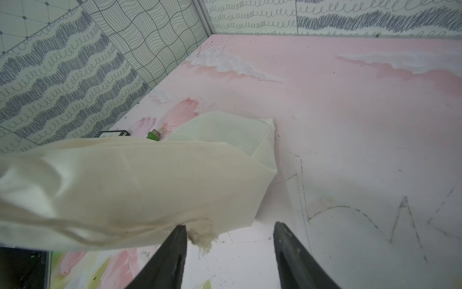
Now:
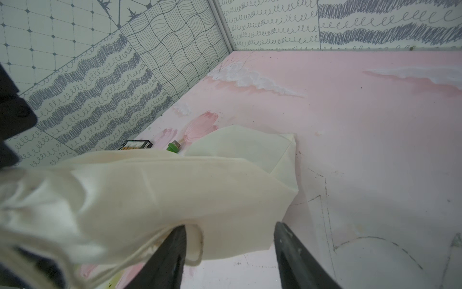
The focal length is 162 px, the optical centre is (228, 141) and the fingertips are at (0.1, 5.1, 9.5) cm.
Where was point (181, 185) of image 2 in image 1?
[163, 170]
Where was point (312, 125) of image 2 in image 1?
[289, 109]
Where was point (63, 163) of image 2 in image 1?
[31, 150]
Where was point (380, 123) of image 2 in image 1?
[348, 106]
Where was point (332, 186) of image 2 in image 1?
[307, 165]
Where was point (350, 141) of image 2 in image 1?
[322, 123]
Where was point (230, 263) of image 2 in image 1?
[215, 242]
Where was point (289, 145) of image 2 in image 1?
[269, 129]
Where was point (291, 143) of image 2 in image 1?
[270, 127]
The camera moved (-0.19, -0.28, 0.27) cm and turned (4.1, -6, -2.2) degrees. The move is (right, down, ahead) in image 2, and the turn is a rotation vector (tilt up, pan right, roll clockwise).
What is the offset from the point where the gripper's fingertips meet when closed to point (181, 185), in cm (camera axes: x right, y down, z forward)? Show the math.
Match in image 1: (163, 170)
Lens distortion: small
With the camera's turn undone = (163, 170) rotated by (-4.1, 6, 2.2) degrees = (180, 179)
Parallax in y = 179 - 185 = -6 px, too small to triangulate
Estimated depth ≈ 9.1 cm
Right of the camera ≈ -2.7 cm
Down from the camera ≈ 2.3 cm
From the fingertips = (right, down, depth) - fingertips = (-2.7, 2.3, 9.1) - (0.1, 5.1, 9.5) = (-2.8, -2.8, -0.4) cm
Would closing now pinch that exact spot? no
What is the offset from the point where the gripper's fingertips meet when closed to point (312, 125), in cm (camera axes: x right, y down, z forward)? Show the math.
Match in image 1: (289, 109)
Lens distortion: small
With the camera's turn undone = (289, 109) rotated by (-4.1, 6, 2.2) degrees = (309, 122)
Parallax in x = 309 - 312 = -3 px, too small to triangulate
Estimated depth ≈ 28.3 cm
Right of the camera ≈ 14.6 cm
Down from the camera ≈ -2.6 cm
From the fingertips = (right, down, depth) - fingertips = (14.6, -2.6, 28.3) - (0.1, 5.1, 9.5) = (14.5, -7.7, 18.8) cm
Would closing now pinch that exact spot? no
